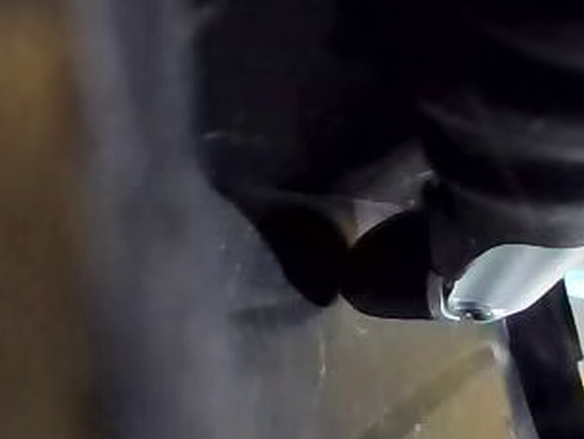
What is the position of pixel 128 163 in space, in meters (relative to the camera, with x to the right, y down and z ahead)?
(-0.021, -0.007, 0.074)

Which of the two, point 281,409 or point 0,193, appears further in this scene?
point 281,409

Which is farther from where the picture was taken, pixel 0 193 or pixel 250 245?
pixel 250 245

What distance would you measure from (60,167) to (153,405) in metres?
0.03

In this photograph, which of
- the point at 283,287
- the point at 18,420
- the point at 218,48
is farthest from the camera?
the point at 283,287

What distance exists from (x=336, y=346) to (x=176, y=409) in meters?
0.05

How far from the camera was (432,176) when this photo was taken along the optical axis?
8.4 centimetres

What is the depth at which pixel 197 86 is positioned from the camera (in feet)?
0.27

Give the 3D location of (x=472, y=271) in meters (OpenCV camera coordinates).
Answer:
(0.026, 0.008, 0.086)

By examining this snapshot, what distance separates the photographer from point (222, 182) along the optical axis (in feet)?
0.30

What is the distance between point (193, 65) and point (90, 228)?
0.03 metres

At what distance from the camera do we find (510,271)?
82 mm

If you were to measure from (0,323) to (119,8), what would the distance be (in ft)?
0.13

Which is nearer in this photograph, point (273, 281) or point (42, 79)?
point (42, 79)

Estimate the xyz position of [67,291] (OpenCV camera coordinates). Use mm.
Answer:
(-26, 8, 63)

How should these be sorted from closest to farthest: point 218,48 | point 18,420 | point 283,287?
point 18,420, point 218,48, point 283,287

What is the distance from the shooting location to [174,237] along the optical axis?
3.21 inches

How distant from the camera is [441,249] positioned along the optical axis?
89mm

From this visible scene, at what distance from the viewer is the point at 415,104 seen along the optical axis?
0.07 meters

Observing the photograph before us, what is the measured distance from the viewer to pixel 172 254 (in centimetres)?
8.0

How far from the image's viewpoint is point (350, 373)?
0.375 feet

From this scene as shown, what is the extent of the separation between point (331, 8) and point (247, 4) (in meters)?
0.01
